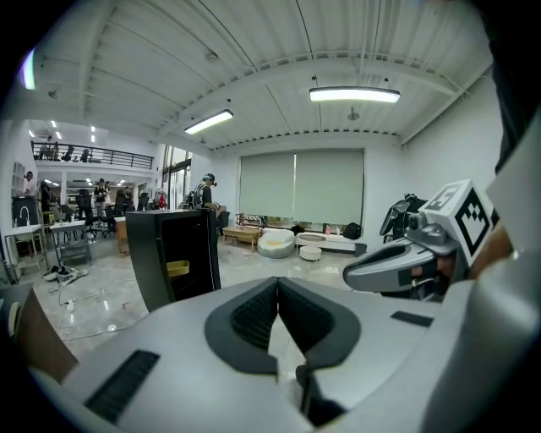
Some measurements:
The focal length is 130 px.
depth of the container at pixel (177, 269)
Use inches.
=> It's roughly 24.1 in from the lens.
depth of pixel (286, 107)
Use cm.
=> I'd estimate 191.3 cm.
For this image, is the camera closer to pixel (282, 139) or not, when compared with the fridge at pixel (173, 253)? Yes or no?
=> No.
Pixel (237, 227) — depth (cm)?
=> 341.0 cm, roughly.
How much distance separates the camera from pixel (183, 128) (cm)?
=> Roughly 240.1 cm from the viewpoint.
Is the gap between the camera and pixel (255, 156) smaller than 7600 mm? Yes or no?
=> Yes.
